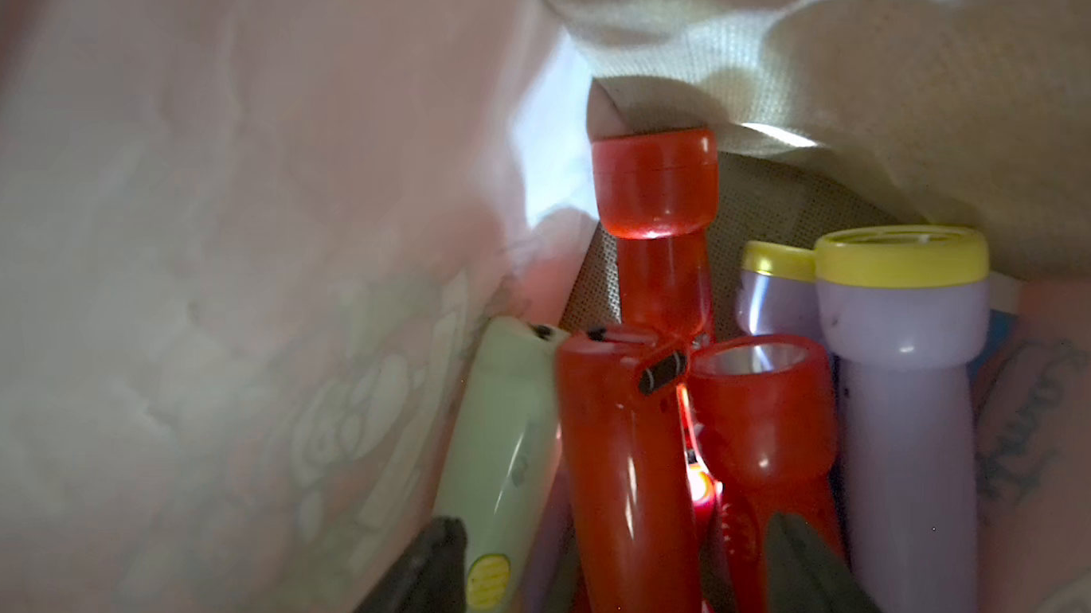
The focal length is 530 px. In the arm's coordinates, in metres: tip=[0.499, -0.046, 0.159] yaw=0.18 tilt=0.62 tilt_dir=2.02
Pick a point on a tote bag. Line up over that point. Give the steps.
Tote bag: pixel (1029, 12)
Where the gripper would land: (651, 476)
Offset right in the image ≈ 0.056 m
Offset up in the image ≈ 0.072 m
Image right, in the arm's axes = (cos(yaw), sin(yaw)) = (cos(0.18), sin(0.18)) = (0.984, 0.179)
Image up, in the arm's axes = (-sin(yaw), cos(yaw)) = (-0.179, 0.984)
Move = offset right × image right + offset up × image up = 0.056 × (0.984, 0.179) + 0.072 × (-0.179, 0.984) = (0.042, 0.081) m
New position = tip + move = (0.499, -0.046) + (0.042, 0.081) = (0.541, 0.035) m
Distance to move = √(0.042² + 0.081²) = 0.091 m
Lined up to begin with (within 0.02 m)? 0.091 ≥ 0.02, so no
